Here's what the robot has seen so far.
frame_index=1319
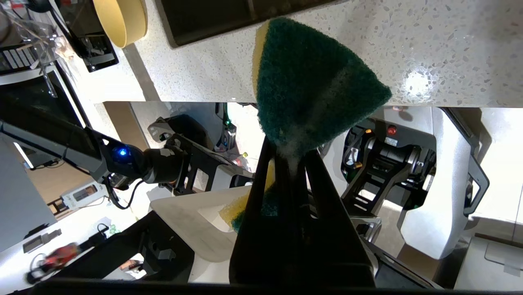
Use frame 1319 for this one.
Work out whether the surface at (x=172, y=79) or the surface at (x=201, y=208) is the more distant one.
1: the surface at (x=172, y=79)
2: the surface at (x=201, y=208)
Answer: 1
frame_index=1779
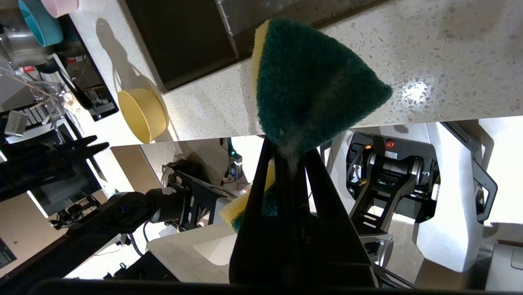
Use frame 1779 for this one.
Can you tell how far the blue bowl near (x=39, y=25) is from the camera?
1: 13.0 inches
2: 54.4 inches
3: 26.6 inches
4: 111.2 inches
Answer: 3
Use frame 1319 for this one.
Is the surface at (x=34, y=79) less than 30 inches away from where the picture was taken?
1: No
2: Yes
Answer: 1
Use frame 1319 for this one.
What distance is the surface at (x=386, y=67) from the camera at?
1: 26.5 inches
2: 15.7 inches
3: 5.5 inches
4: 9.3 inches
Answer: 4
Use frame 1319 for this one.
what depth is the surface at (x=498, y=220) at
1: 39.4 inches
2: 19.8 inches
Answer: 1
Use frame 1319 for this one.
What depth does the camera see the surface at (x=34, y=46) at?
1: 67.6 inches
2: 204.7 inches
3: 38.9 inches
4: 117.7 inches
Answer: 3
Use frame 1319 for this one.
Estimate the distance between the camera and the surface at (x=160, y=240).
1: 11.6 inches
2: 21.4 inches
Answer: 1
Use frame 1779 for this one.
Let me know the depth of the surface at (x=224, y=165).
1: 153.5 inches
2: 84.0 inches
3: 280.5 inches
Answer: 2
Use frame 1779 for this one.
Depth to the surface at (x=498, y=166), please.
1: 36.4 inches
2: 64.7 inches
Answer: 1
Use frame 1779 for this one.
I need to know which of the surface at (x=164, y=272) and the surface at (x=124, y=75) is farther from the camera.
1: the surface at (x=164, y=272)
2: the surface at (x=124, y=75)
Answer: 2
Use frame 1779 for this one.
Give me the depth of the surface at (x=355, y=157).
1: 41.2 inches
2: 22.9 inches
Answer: 1
